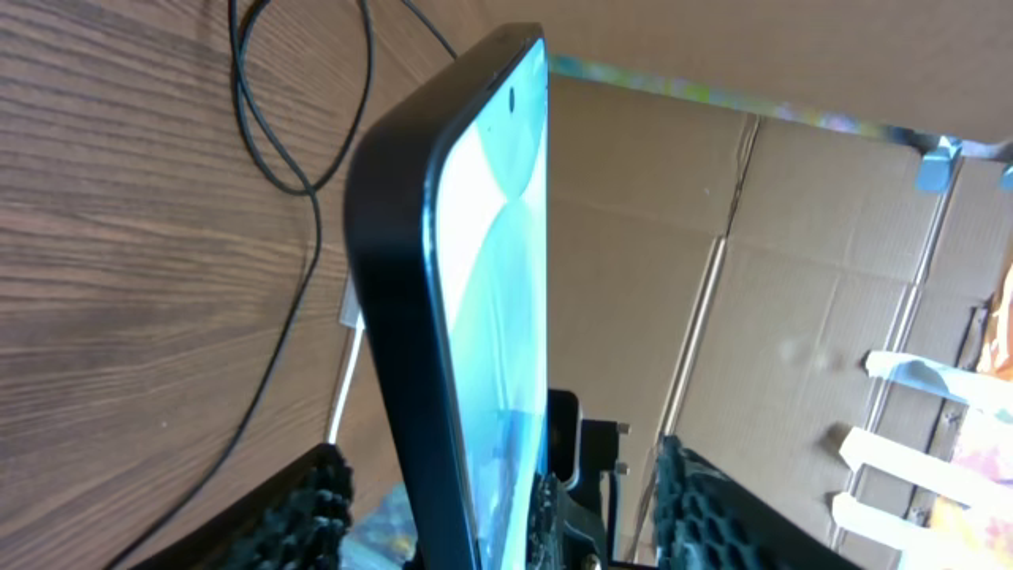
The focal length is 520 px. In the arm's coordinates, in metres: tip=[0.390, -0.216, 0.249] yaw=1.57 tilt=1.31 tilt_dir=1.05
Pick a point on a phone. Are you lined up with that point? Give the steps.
Phone: pixel (445, 197)
Going straight down, the gripper lands: left of the image
Error right in the image ≈ 0.004 m
Error up in the image ≈ 0.064 m
Image right, in the arm's axes = (cos(yaw), sin(yaw)) = (cos(1.57), sin(1.57)) = (0.001, 1.000)
Image up, in the arm's axes = (-sin(yaw), cos(yaw)) = (-1.000, 0.001)
Move = error right × image right + error up × image up = 0.004 × (0.001, 1.000) + 0.064 × (-1.000, 0.001) = (-0.064, 0.004) m
New position = tip + move = (0.390, -0.216) + (-0.064, 0.004) = (0.326, -0.212) m
Length of the move = √((-0.064)² + 0.004²) = 0.064 m
Lined up (within 0.02 m)? 0.064 ≥ 0.02, so no
